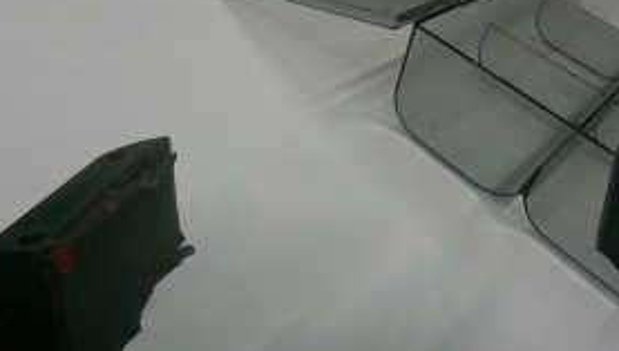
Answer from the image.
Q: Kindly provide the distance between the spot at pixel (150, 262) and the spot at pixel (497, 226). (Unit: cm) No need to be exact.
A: around 12 centimeters
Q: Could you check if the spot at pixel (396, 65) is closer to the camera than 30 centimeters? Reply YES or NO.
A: YES
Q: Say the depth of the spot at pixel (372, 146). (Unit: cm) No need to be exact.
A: around 18 centimeters
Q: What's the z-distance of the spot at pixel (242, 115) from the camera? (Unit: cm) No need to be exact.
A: around 19 centimeters
